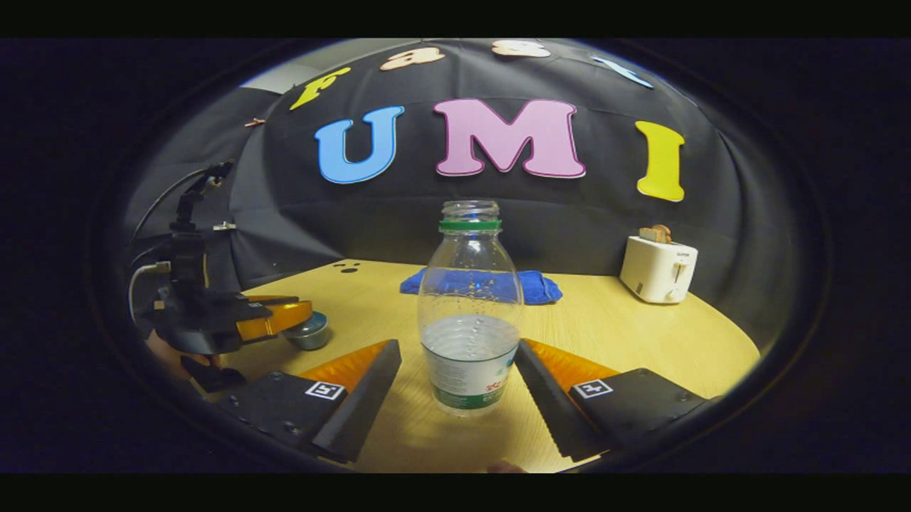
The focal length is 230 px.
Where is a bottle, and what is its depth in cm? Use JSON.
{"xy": [470, 296], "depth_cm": 11.3}
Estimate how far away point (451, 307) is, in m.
0.12
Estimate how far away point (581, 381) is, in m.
0.09
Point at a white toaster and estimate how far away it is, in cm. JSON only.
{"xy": [650, 272], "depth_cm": 35.5}
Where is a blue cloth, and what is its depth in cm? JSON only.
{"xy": [542, 292], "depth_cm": 44.4}
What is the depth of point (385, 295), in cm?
47.6
